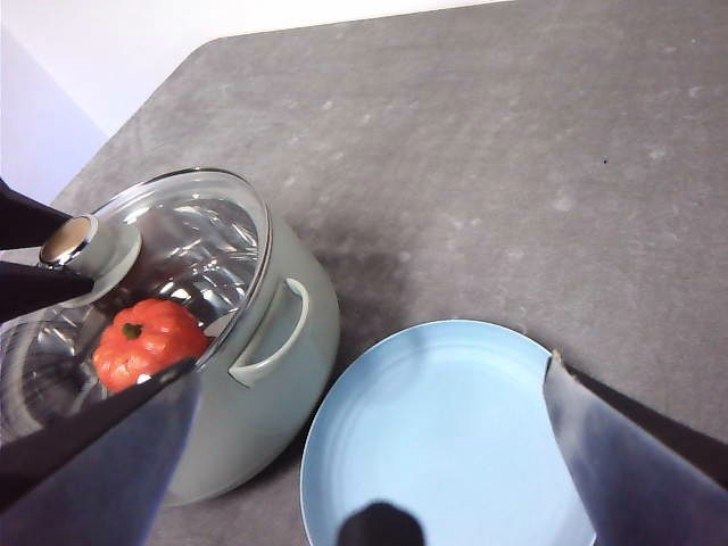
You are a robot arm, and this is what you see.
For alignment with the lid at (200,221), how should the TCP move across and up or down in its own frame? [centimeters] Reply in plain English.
In gripper coordinates, pointing the fingers straight at the lid at (200,221) calls for a shift of 14.7 cm left and 4.7 cm down.
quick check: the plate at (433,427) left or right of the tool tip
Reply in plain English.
To reach the plate at (433,427), the hand has to go right.
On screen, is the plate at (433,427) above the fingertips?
No.
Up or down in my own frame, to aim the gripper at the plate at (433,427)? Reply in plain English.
In the gripper's frame, pointing straight at the plate at (433,427) requires the gripper to move down.
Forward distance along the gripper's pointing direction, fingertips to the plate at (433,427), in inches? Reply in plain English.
The remaining forward travel before the fingers are even with the plate at (433,427) is 7.4 in.
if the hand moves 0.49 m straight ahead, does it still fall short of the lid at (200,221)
no
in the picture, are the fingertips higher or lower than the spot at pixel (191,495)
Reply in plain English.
The fingertips are higher in the picture.
